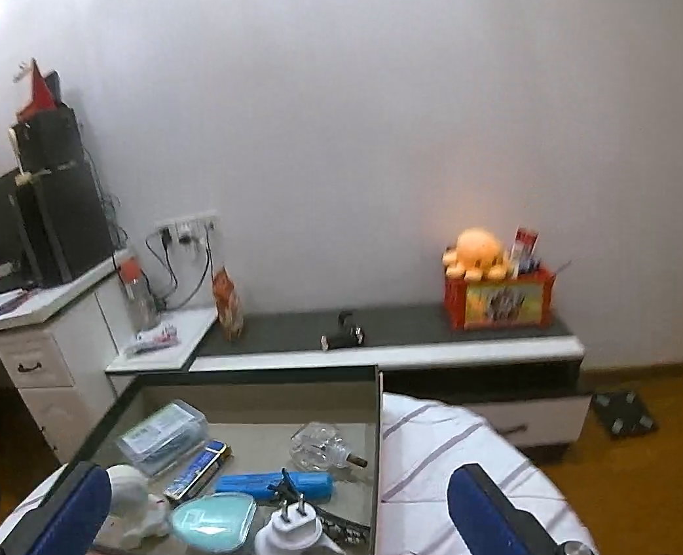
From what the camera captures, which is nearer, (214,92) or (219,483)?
(219,483)

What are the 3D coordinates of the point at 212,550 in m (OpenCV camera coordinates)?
(-0.084, 0.185, 0.220)

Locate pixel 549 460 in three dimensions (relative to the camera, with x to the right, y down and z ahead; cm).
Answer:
(71.3, 55.3, 111.1)

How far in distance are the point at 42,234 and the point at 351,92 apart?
1.057 meters

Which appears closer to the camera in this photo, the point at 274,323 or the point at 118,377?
the point at 118,377

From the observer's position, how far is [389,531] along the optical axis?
267 millimetres

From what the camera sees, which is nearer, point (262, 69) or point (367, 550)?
point (367, 550)

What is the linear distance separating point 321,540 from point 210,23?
4.597 feet

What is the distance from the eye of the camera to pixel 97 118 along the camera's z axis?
1.205m

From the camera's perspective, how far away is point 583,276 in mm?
1317

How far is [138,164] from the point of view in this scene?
1268mm

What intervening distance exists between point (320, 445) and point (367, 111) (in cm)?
109.1

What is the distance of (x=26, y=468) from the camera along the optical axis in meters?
1.208

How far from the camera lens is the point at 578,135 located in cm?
115.6

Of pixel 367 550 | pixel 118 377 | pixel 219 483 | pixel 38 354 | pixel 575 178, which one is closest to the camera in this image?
pixel 367 550

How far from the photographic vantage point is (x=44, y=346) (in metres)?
0.910

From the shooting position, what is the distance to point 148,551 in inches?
9.63

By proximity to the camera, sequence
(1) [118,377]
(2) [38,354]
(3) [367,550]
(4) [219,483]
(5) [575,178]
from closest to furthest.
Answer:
(3) [367,550], (4) [219,483], (2) [38,354], (1) [118,377], (5) [575,178]

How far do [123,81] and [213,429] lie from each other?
1.312 metres

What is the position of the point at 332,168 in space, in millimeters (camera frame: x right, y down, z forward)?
(-19, -348, 1262)

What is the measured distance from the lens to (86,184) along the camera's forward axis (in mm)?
1173

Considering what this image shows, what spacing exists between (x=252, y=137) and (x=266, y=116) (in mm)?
85

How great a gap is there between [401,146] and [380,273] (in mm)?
430
